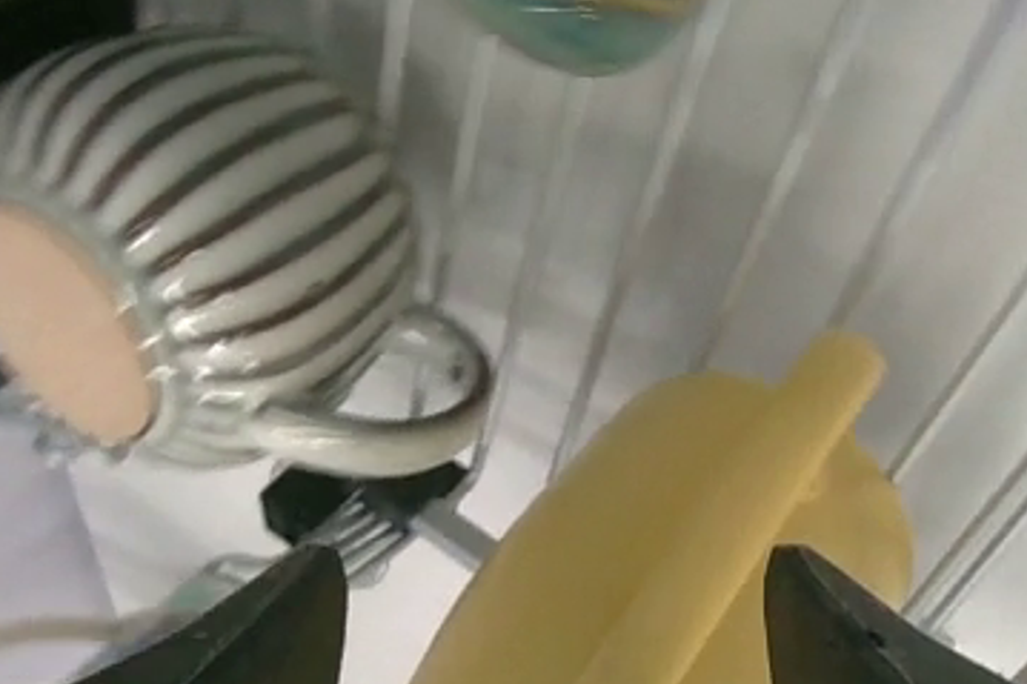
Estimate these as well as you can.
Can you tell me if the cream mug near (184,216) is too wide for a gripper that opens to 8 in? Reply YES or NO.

NO.

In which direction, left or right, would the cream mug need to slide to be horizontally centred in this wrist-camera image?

right

